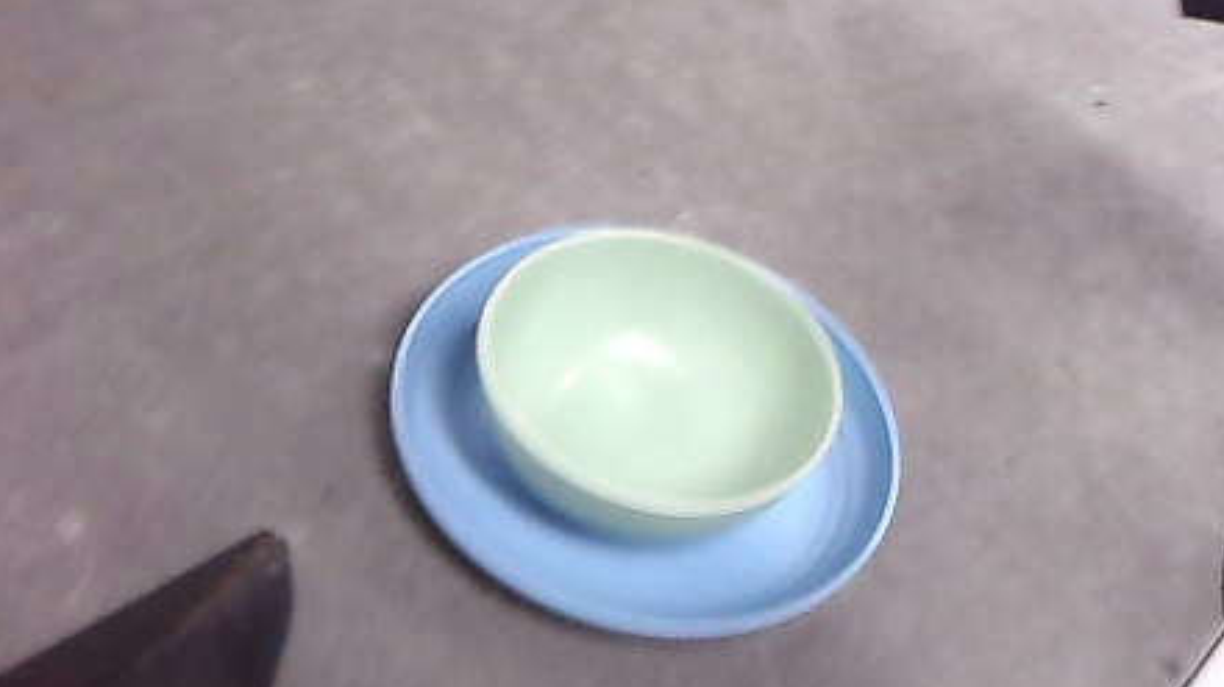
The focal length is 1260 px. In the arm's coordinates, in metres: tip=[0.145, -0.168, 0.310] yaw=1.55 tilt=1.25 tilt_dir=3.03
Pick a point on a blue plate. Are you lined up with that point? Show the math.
Blue plate: at (758, 574)
Spot straight below the gripper: below the picture
Gap right in the picture ≈ 0.069 m
Gap up in the picture ≈ 0.212 m
Picture right, in the arm's axes = (cos(yaw), sin(yaw)) = (cos(1.55), sin(1.55)) = (0.021, 1.000)
Picture up, in the arm's axes = (-sin(yaw), cos(yaw)) = (-1.000, 0.021)
Move = gap right · picture right + gap up · picture up = 0.069 · (0.021, 1.000) + 0.212 · (-1.000, 0.021) = (-0.211, 0.073) m
Goal = tip + move = (0.145, -0.168) + (-0.211, 0.073) = (-0.066, -0.095) m
Distance to move = √((-0.211)² + 0.073²) = 0.223 m
Lined up (within 0.02 m)? 0.223 ≥ 0.02, so no
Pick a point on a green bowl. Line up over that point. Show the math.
Green bowl: at (660, 379)
Spot straight below the gripper: below the picture
Gap right in the picture ≈ 0.024 m
Gap up in the picture ≈ 0.295 m
Picture right, in the arm's axes = (cos(yaw), sin(yaw)) = (cos(1.55), sin(1.55)) = (0.021, 1.000)
Picture up, in the arm's axes = (-sin(yaw), cos(yaw)) = (-1.000, 0.021)
Move = gap right · picture right + gap up · picture up = 0.024 · (0.021, 1.000) + 0.295 · (-1.000, 0.021) = (-0.294, 0.030) m
Goal = tip + move = (0.145, -0.168) + (-0.294, 0.030) = (-0.149, -0.138) m
Distance to move = √((-0.294)² + 0.030²) = 0.296 m
Lined up to begin with (within 0.02 m)? 0.296 ≥ 0.02, so no
